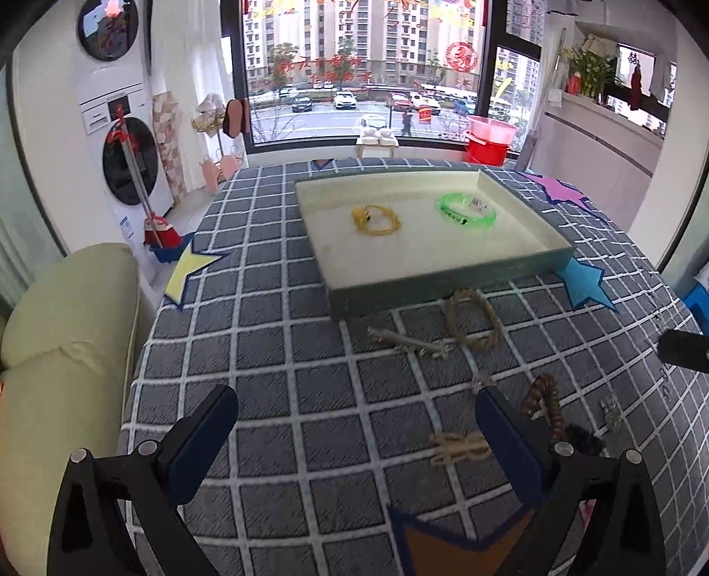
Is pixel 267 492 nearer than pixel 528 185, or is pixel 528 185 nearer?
pixel 267 492

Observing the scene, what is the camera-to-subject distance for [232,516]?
0.371 feet

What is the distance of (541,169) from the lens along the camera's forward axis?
1.741 m

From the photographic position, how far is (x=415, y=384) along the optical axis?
18.1 centimetres

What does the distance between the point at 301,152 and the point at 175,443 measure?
2.100 metres

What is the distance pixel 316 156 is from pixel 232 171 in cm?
62.2

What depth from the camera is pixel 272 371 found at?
0.613 ft

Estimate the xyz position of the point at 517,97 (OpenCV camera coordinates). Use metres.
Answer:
(1.265, -1.523, 1.609)

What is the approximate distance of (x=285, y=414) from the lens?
0.164 metres

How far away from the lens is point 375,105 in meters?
1.750

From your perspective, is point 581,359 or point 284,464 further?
point 581,359

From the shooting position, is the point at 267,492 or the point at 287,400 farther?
the point at 287,400

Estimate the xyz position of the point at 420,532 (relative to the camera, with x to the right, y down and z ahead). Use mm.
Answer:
(37, 133, 111)

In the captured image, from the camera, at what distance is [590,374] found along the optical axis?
0.576ft

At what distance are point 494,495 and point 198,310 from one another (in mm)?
268

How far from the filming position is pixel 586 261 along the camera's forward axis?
0.958ft

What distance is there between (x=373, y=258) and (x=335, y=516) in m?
0.216
